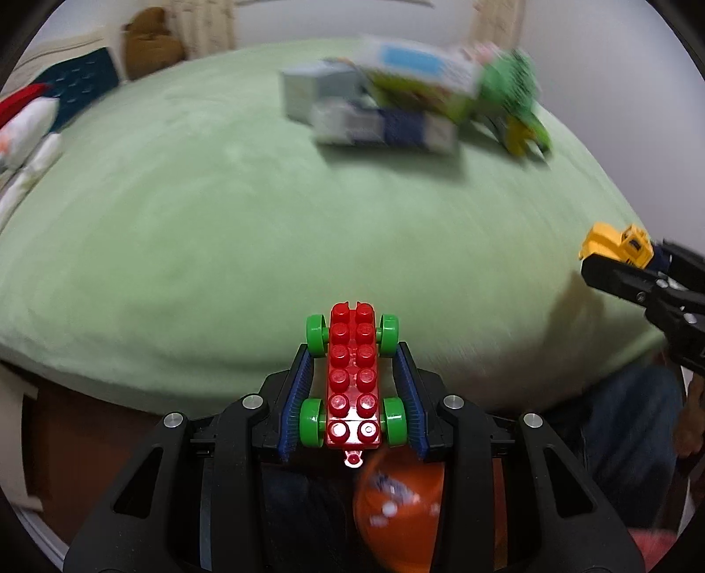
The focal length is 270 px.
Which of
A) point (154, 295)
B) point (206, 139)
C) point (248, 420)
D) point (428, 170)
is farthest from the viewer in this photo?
point (206, 139)

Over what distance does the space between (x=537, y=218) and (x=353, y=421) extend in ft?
0.655

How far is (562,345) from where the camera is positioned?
0.455ft

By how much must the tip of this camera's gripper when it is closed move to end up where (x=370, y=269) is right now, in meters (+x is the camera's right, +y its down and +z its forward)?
(0.009, -0.045, 0.013)

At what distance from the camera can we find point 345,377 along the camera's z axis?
9.5cm

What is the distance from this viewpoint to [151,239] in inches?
6.01

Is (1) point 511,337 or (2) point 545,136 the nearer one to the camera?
(1) point 511,337

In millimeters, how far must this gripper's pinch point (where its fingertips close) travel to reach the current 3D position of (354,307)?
26

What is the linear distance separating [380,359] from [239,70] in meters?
0.811

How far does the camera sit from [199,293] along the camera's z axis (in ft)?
0.432

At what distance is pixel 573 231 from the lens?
0.171m

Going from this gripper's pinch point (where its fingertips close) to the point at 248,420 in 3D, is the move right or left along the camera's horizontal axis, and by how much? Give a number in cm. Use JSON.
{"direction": "left", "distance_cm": 3.0}

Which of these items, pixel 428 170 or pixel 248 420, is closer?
pixel 248 420

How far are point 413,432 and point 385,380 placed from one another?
51mm

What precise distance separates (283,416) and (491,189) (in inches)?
8.40

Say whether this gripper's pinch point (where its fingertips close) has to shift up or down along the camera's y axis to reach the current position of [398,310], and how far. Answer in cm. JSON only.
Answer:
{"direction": "up", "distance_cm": 2.4}

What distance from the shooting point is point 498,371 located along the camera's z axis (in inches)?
5.37

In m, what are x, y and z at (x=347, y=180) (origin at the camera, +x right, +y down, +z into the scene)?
(-0.005, -0.079, 0.186)

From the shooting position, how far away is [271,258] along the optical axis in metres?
0.145

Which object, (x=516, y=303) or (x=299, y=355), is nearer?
(x=299, y=355)

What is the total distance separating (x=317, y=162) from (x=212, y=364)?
0.166m

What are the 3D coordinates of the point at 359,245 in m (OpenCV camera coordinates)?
(0.003, -0.024, 0.152)

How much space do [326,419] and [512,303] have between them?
0.121 meters

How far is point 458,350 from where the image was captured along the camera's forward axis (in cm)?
13.3

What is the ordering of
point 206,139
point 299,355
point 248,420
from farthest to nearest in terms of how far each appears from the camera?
point 206,139, point 299,355, point 248,420

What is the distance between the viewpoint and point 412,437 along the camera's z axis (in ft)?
0.240

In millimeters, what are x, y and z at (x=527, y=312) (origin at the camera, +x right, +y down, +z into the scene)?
(103, 14, 137)
